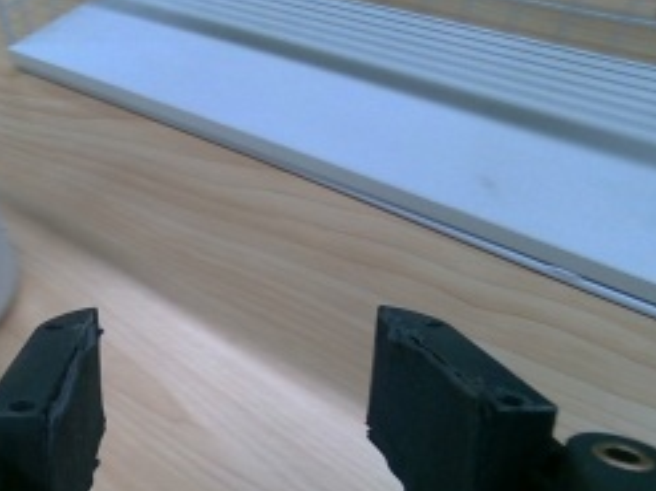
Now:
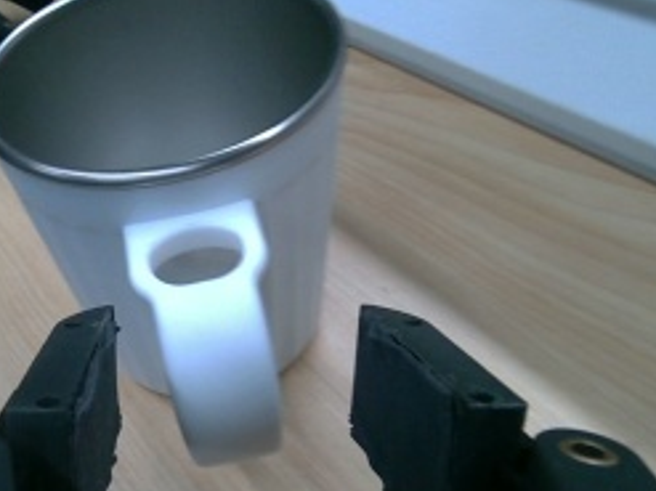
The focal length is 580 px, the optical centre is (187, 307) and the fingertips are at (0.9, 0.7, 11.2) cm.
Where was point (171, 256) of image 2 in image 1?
out of view
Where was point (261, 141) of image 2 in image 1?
out of view
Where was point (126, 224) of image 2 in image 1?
out of view
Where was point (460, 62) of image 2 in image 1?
[133, 91]
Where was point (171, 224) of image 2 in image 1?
out of view
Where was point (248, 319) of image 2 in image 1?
out of view
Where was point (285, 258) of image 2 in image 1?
out of view
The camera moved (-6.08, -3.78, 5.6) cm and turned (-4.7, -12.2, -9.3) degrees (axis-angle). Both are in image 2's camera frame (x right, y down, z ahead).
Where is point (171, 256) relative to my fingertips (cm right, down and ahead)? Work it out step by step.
Match in image 1: out of view, so can't triangulate
Depth ≈ 11.7 cm
Right of the camera = (x − centre x) × depth / focal length = (171 − 187) × 11.7 / 580 = -0.3 cm
Down from the camera = (y − centre y) × depth / focal length = (256 − 307) × 11.7 / 580 = -1.0 cm
From the fingertips = (right, down, depth) − fingertips = (-0.3, -1.0, 11.7) − (0.9, 0.7, 11.2) = (-1.2, -1.7, 0.5) cm
Between the fingers? maybe
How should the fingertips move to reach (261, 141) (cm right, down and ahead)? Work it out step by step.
Match in image 1: out of view, so can't triangulate
Depth ≈ 10.9 cm
Right of the camera = (x − centre x) × depth / focal length = (261 − 187) × 10.9 / 580 = 1.4 cm
Down from the camera = (y − centre y) × depth / focal length = (141 − 307) × 10.9 / 580 = -3.1 cm
From the fingertips = (right, down, depth) − fingertips = (1.4, -3.1, 10.9) − (0.9, 0.7, 11.2) = (0.5, -3.8, -0.3) cm
Between the fingers? no
